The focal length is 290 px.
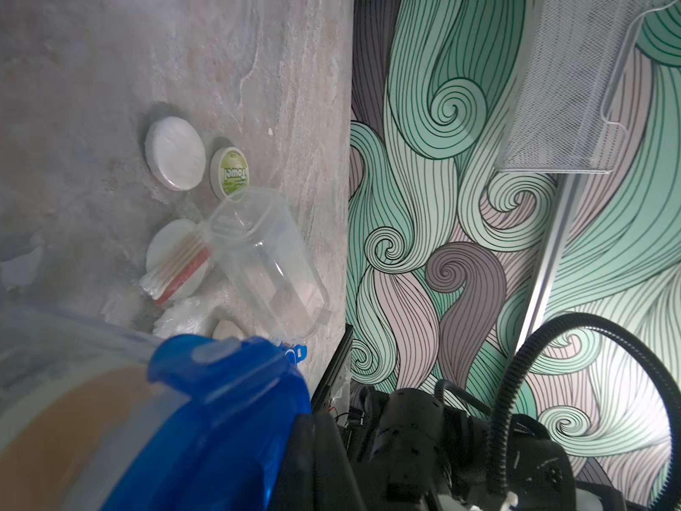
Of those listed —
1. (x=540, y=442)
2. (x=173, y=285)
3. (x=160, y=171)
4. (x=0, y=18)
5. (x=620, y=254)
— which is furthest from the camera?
(x=620, y=254)

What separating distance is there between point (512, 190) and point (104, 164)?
26.80 inches

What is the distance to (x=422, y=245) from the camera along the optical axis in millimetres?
713

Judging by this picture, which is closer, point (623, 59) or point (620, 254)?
point (623, 59)

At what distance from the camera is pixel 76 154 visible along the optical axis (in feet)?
0.461

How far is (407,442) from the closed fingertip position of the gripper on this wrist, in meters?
0.156

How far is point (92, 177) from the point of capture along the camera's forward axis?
0.149m

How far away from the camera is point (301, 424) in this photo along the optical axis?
84 millimetres

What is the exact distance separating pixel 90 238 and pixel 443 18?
0.668m

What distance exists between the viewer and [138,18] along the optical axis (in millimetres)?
165

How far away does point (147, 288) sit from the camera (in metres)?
0.188

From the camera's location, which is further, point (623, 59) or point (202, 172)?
point (623, 59)

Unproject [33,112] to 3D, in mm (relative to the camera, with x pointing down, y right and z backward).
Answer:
(-64, -147, -122)

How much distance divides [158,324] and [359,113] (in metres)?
0.596

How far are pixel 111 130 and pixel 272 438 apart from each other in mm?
183

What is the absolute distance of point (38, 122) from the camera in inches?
4.90

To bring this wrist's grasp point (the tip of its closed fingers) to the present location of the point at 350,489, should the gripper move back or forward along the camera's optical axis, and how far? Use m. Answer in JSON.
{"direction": "back", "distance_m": 0.031}

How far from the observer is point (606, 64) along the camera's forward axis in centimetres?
48.9

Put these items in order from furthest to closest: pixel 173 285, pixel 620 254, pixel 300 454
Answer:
pixel 620 254 → pixel 173 285 → pixel 300 454

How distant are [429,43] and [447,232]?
359mm

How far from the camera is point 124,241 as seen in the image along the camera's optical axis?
170 millimetres

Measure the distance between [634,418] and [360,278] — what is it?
657 mm

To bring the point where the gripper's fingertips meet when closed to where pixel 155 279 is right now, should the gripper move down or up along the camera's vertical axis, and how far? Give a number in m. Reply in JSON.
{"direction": "up", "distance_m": 0.035}

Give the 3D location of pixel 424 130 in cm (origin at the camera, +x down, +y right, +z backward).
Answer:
(-24.6, 17.2, -63.4)

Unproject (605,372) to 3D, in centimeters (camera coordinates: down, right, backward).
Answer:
(23.8, 57.1, -68.6)

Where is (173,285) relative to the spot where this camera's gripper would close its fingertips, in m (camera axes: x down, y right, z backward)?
(-0.031, -0.119, -0.114)

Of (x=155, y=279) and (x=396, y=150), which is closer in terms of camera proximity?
(x=155, y=279)
